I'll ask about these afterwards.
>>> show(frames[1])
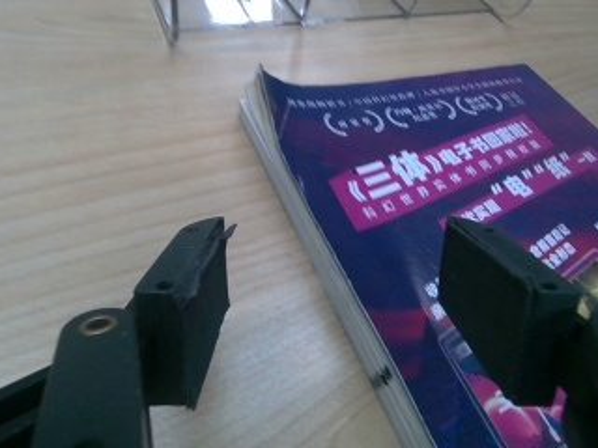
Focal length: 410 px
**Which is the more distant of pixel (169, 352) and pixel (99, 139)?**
Pixel (99, 139).

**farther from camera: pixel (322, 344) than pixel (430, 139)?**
No.

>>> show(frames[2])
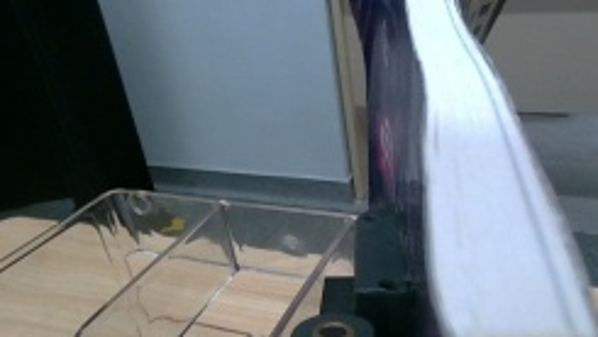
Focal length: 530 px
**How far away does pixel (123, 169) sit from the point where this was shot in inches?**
Approx. 70.4 inches.

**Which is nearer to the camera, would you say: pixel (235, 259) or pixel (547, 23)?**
Pixel (235, 259).

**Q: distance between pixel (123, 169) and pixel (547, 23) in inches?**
Approx. 52.0 inches.

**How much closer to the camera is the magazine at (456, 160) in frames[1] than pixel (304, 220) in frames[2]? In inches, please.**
4.1 inches.

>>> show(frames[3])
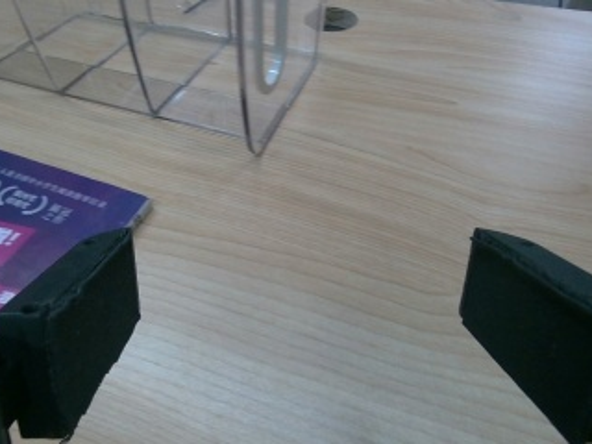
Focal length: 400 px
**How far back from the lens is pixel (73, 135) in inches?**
Approx. 9.8 inches.

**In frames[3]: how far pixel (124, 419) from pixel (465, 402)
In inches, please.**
Approx. 5.1 inches.

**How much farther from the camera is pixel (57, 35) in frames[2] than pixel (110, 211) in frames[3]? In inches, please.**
52.8 inches.

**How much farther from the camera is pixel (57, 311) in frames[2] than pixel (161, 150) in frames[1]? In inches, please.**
5.5 inches.

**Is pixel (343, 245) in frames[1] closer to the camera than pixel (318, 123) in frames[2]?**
Yes.

